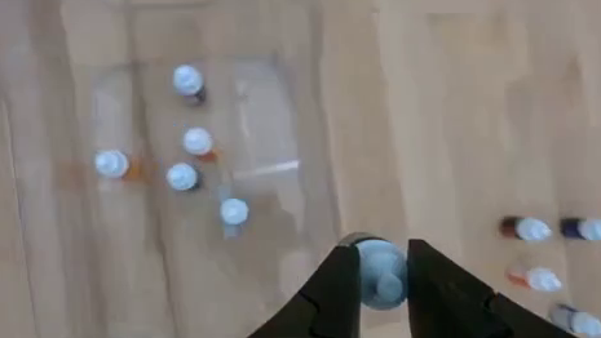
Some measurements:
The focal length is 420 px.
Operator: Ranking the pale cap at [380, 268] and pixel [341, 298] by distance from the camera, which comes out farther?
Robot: pale cap at [380, 268]
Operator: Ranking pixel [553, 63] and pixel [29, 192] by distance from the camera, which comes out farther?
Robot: pixel [553, 63]
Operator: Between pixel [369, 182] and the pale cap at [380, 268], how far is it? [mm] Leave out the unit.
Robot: 236
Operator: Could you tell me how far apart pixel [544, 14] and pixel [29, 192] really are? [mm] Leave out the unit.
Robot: 443
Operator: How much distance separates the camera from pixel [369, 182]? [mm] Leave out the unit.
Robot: 332
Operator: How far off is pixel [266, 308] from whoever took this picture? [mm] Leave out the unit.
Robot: 315
